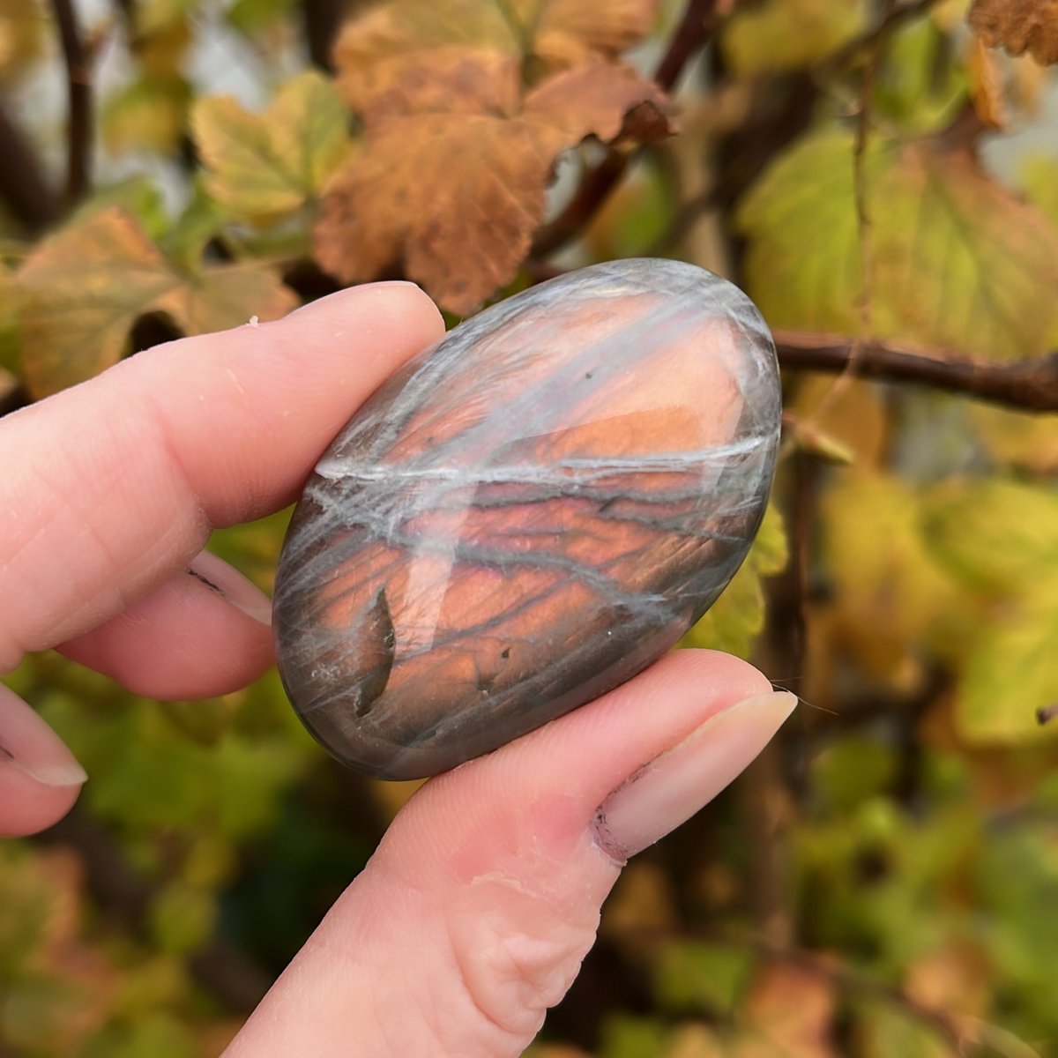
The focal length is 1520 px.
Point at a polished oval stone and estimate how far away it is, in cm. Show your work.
Position in the image: (525, 514)
Endpoints: (309, 726), (749, 302)
Apparent span = sqrt((749 - 309)**2 + (726 - 302)**2) = 611 px
Real span ~ 5.2 cm
Depth = focal length * real span / apparent span = 1520 * 5.2 / 611 = 12.9 cm
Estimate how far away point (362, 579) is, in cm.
13.0
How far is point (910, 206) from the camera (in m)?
0.161
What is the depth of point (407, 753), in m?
0.133
